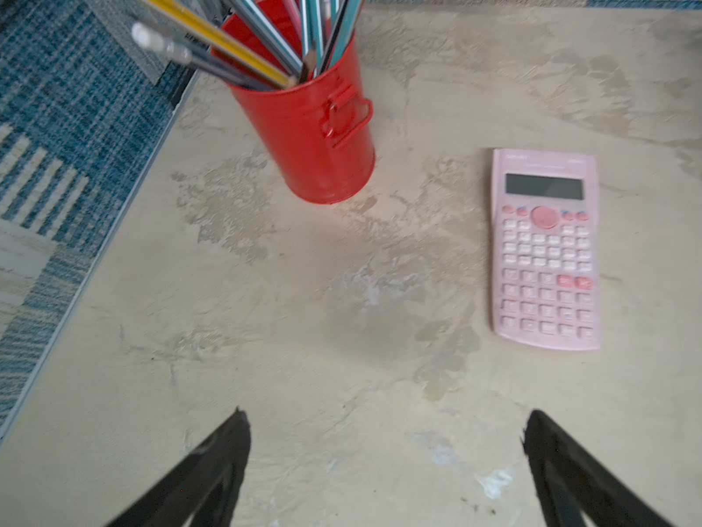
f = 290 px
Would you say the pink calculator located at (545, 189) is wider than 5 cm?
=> yep
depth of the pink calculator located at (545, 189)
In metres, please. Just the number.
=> 0.244
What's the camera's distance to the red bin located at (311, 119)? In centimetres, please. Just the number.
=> 19.2
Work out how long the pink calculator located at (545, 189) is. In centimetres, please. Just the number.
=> 15.2
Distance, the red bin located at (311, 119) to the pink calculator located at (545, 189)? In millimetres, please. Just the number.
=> 190
